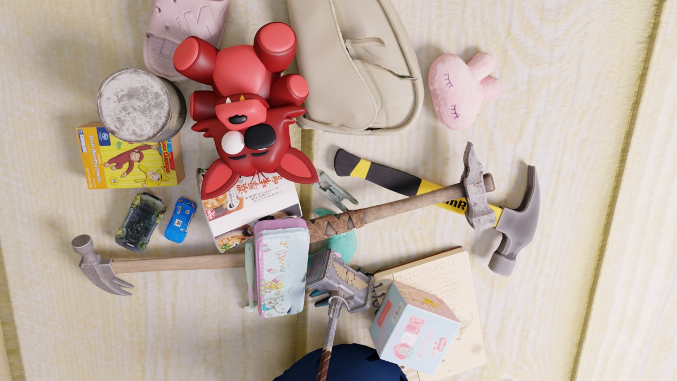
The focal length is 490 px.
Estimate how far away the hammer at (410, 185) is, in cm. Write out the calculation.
Edge pixels: (336, 153), (515, 264)
Real span across the line of sight ≈ 31.6 cm
Span in pixels = √((515 - 336)² + (264 - 153)²) = 211 px
Distance from the camera = focal length · real span / span in pixels = 490 · 31.6 / 211 = 73.4 cm
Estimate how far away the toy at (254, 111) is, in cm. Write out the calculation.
Edge pixels: (270, 22), (298, 183)
Real span across the line of sight ≈ 20.4 cm
Span in pixels = √((298 - 270)² + (183 - 22)²) = 163 px
Distance from the camera = focal length · real span / span in pixels = 490 · 20.4 / 163 = 61.3 cm
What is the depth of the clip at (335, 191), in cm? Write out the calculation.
Edge pixels: (318, 171), (357, 204)
Real span across the line of sight ≈ 7.7 cm
Span in pixels = √((357 - 318)² + (204 - 171)²) = 51 px
Distance from the camera = focal length · real span / span in pixels = 490 · 7.7 / 51 = 74.0 cm
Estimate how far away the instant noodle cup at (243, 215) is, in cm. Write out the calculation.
Edge pixels: (208, 226), (295, 185)
Real span across the line of sight ≈ 13.6 cm
Span in pixels = √((295 - 208)² + (226 - 185)²) = 96 px
Distance from the camera = focal length · real span / span in pixels = 490 · 13.6 / 96 = 69.4 cm
